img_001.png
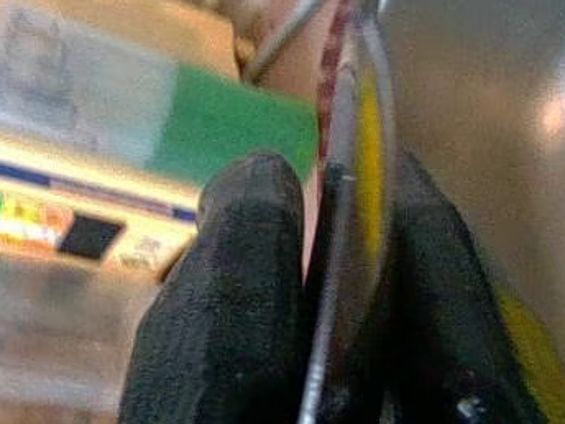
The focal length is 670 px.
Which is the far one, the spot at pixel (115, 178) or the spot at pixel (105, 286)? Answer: spot at pixel (105, 286)
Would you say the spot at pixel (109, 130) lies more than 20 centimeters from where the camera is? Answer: Yes.
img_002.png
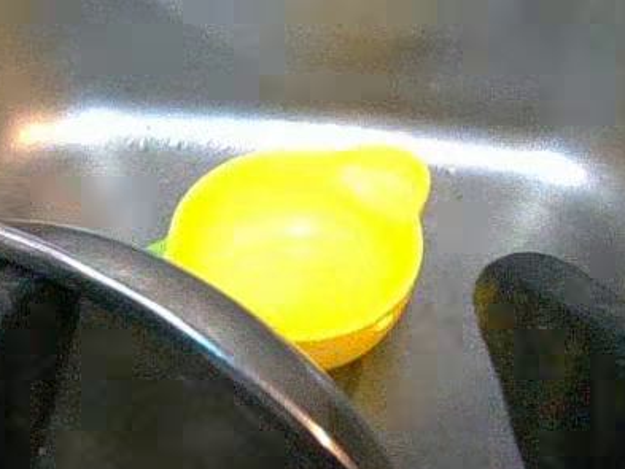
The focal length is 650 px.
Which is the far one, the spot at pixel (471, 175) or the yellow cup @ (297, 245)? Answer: spot at pixel (471, 175)
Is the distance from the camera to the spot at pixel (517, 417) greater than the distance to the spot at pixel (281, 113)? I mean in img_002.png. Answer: No.
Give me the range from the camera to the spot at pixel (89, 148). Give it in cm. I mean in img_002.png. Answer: 35.4
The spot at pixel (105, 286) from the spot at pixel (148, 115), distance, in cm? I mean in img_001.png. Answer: 16.7
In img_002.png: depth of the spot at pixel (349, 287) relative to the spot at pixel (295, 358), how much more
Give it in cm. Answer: 18.2
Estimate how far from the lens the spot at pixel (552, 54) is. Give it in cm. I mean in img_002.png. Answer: 30.9
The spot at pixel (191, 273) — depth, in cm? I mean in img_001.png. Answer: 6.6
